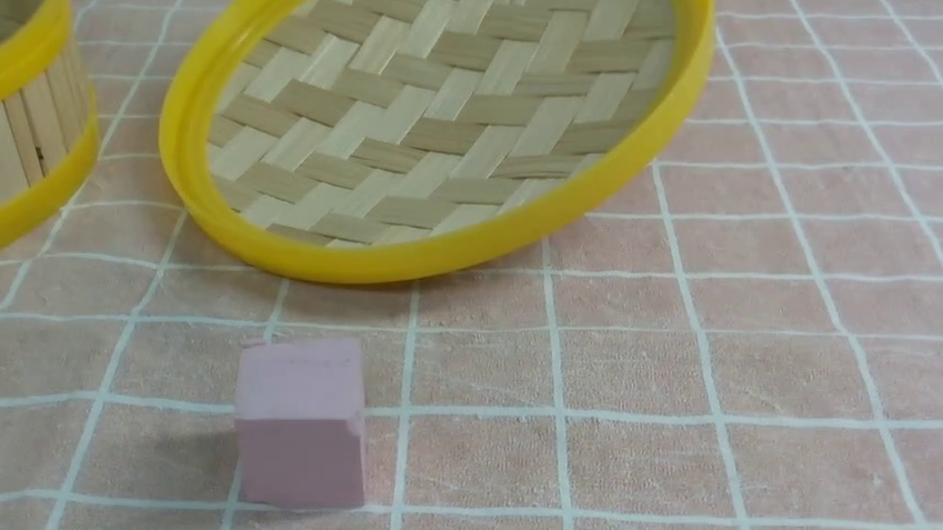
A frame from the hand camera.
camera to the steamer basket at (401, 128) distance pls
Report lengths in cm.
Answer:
That's 42.4 centimeters.
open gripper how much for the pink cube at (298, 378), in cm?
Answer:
3.4 centimeters wide.
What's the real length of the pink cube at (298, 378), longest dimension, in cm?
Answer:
around 4.8 centimeters
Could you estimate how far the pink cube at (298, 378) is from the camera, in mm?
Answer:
Somewhere near 278 millimeters.
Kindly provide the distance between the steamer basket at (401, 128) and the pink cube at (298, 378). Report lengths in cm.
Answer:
I'd say 18.5 centimeters.
